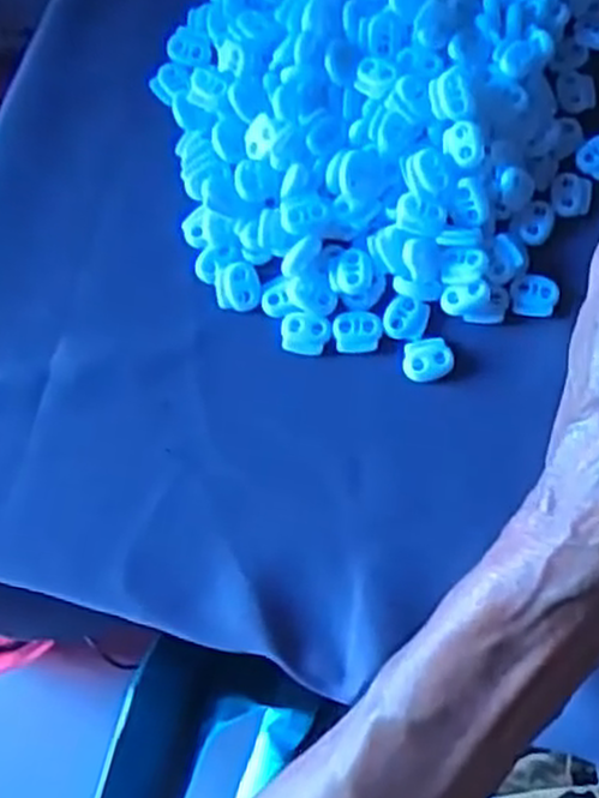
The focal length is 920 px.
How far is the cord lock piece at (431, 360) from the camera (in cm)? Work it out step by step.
Edge pixels: (402, 360), (454, 360)
Real span ~ 2.3 cm
Apparent span = 454 - 402 = 52 px
Distance from the camera = focal length * real span / apparent span = 920 * 2.3 / 52 = 40.7 cm
